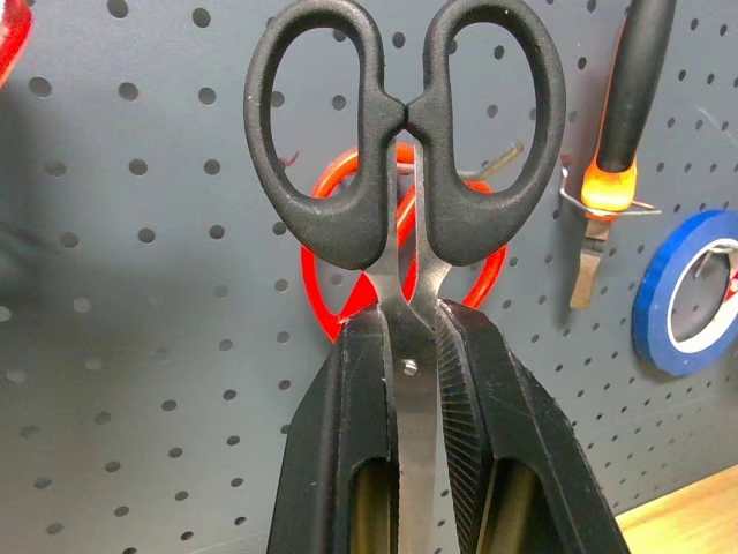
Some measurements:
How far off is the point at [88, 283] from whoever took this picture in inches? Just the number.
6.7

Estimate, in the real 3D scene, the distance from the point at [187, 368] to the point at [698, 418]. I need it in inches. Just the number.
15.8

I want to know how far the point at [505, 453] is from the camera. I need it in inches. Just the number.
2.4

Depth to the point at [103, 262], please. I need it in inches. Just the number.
6.7

